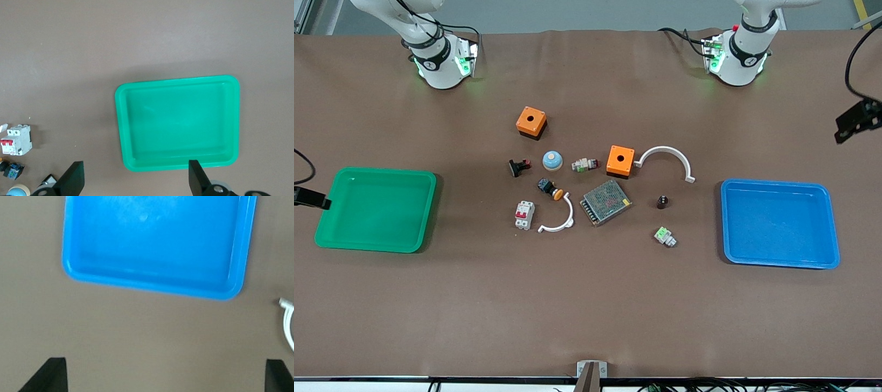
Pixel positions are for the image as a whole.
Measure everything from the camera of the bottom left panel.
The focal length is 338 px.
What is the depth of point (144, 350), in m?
0.666
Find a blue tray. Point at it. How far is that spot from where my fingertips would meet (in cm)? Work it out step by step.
Where the fingertips would meet: pixel (165, 378), depth ≈ 16.4 cm
Blue tray: pixel (157, 218), depth ≈ 62.2 cm
Forward = object depth − fingertip depth = 62.2 − 16.4 = 45.8 cm
Right of the fingertips ≈ -4.4 cm
Down from the fingertips ≈ -12.3 cm
Total distance = √(forward² + right² + down²) = √(45.8² + (-4.4)² + (-12.3)²) = 47.6 cm
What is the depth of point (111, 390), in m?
0.683
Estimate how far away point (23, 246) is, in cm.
64.1
